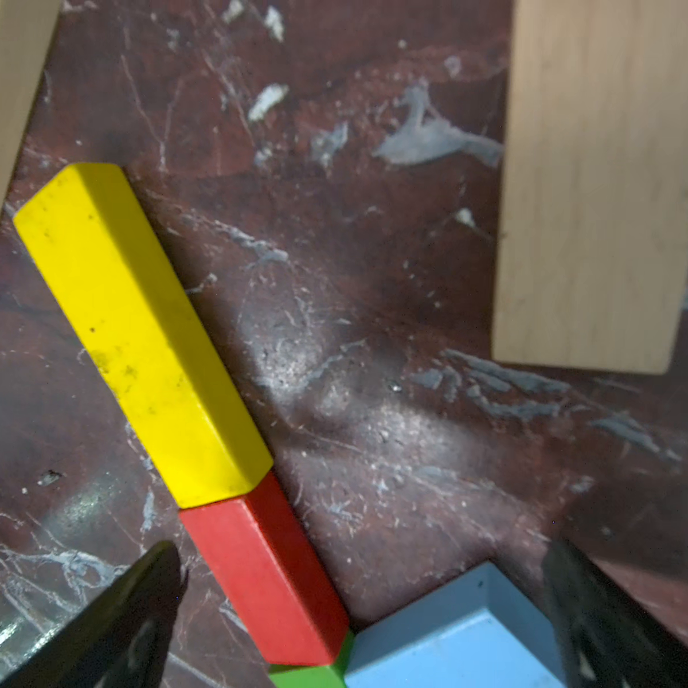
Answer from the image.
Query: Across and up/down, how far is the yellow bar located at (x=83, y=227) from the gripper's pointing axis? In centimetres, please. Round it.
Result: In the tool frame, pointing the fingers straight at the yellow bar located at (x=83, y=227) calls for a shift of 7 cm to the left and 7 cm up.
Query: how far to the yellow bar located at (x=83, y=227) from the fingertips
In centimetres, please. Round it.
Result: Estimated at 10 cm.
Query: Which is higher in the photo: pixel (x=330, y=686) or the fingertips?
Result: In the photo, the fingertips appear higher than pixel (x=330, y=686).
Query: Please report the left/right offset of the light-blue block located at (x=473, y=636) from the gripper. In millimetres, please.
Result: Approximately 29 mm to the right.
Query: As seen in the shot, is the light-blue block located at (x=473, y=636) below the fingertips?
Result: Yes.
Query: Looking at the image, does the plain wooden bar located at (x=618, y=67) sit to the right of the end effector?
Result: Yes.
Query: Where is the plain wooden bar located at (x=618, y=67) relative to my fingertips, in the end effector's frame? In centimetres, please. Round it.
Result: It's 4 cm to the right, 10 cm up and 1 cm forward.
